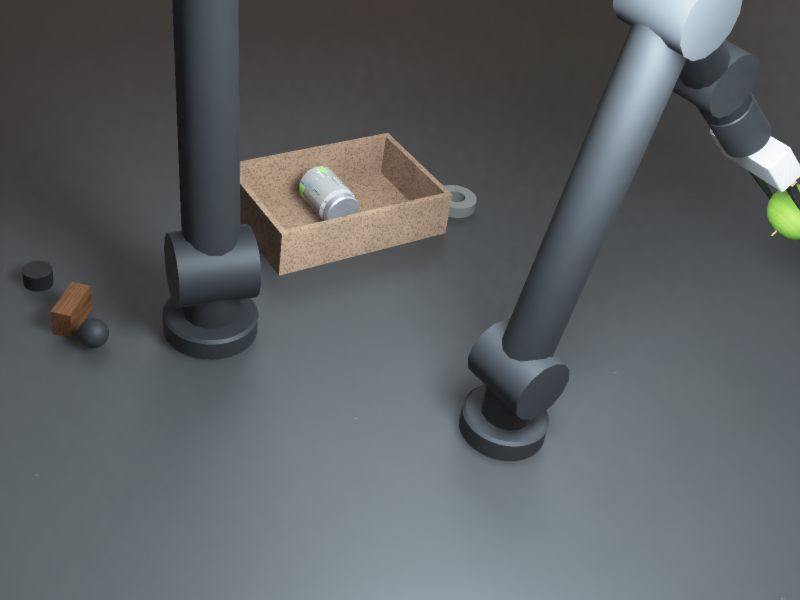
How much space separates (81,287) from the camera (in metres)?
1.431

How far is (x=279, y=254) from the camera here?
1551 millimetres

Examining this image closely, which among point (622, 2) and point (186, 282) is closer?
point (622, 2)

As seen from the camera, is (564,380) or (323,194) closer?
(564,380)

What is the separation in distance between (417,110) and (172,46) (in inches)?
20.05

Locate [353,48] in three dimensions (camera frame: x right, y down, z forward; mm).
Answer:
(-97, -522, 2195)

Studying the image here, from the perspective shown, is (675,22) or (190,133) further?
(190,133)

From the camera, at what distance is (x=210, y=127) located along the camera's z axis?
1258 mm

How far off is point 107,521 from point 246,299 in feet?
1.283

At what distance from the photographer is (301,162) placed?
67.65 inches

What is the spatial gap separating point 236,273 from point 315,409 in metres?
0.202

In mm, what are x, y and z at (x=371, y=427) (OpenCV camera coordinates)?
(-37, 163, 1354)

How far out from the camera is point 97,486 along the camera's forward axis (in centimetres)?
122.2

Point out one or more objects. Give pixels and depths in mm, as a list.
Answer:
- block (71, 310): 1393 mm
- jar (327, 194): 1648 mm

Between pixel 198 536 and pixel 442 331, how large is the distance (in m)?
0.493

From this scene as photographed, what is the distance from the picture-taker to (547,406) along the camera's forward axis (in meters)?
1.314

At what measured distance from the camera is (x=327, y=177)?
167.5 centimetres

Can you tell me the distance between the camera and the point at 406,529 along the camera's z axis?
123.3 centimetres
